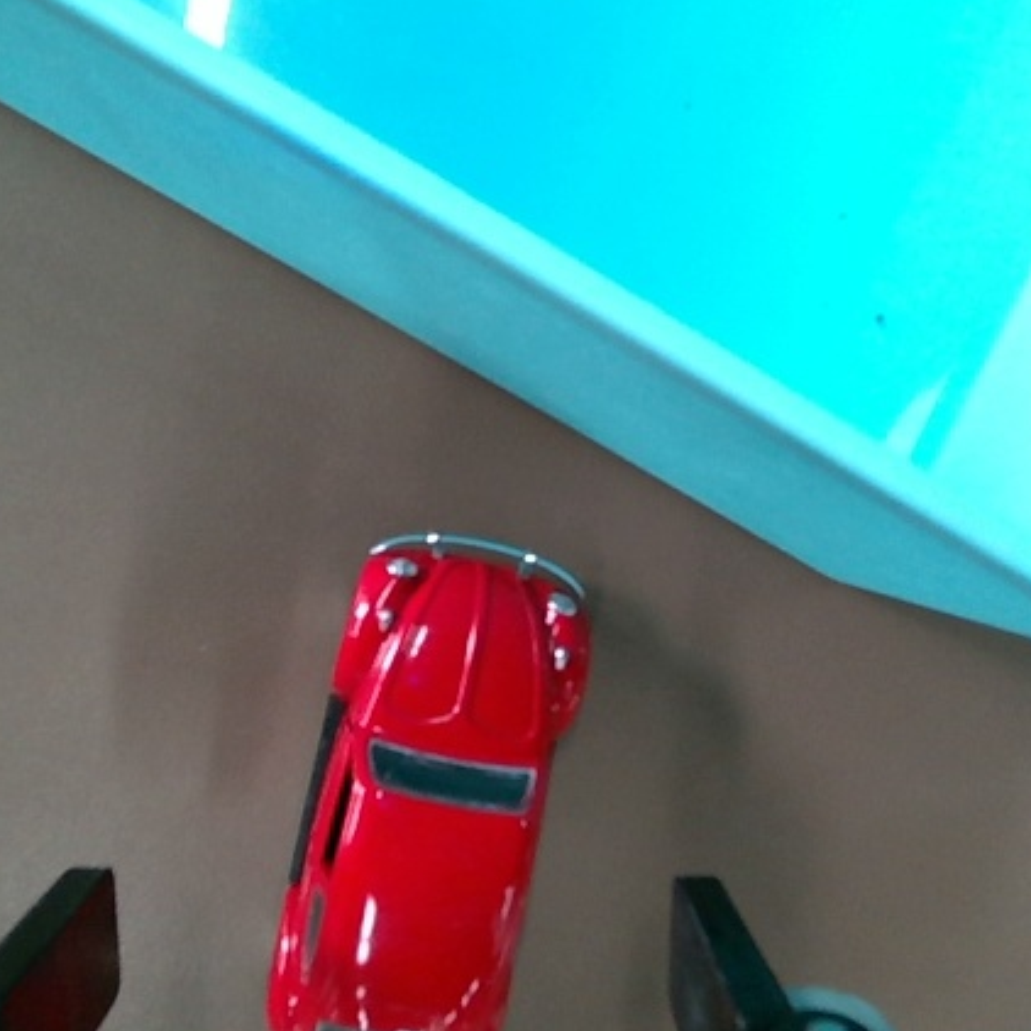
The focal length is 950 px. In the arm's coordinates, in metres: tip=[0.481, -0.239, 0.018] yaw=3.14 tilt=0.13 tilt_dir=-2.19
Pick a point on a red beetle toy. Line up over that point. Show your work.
Red beetle toy: pixel (428, 819)
Where the gripper would land: (400, 892)
Gap right in the image ~ 0.004 m
Gap up in the image ~ 0.022 m
Image right, in the arm's axes = (cos(yaw), sin(yaw)) = (cos(3.14), sin(3.14)) = (-1.000, 0.002)
Image up, in the arm's axes = (-sin(yaw), cos(yaw)) = (-0.002, -1.000)
Move = gap right * image right + gap up * image up = 0.004 * (-1.000, 0.002) + 0.022 * (-0.002, -1.000) = (-0.004, -0.022) m
Target = tip + move = (0.481, -0.239) + (-0.004, -0.022) = (0.477, -0.261) m
Distance to move = sqrt((-0.004)**2 + (-0.022)**2) = 0.022 m
Lined up to begin with (within 0.02 m)? 0.022 >= 0.02, so no
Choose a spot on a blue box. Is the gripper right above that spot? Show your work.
Blue box: pixel (702, 252)
Where the gripper would land: (400, 892)
Gap right in the image ~ 0.062 m
Gap up in the image ~ 0.117 m
Image right, in the arm's axes = (cos(yaw), sin(yaw)) = (cos(3.14), sin(3.14)) = (-1.000, 0.002)
Image up, in the arm's axes = (-sin(yaw), cos(yaw)) = (-0.002, -1.000)
Move = gap right * image right + gap up * image up = 0.062 * (-1.000, 0.002) + 0.117 * (-0.002, -1.000) = (-0.062, -0.117) m
Target = tip + move = (0.481, -0.239) + (-0.062, -0.117) = (0.419, -0.356) m
Distance to move = sqrt((-0.062)**2 + (-0.117)**2) = 0.132 m
Lined up (within 0.02 m)? 0.132 >= 0.02, so no
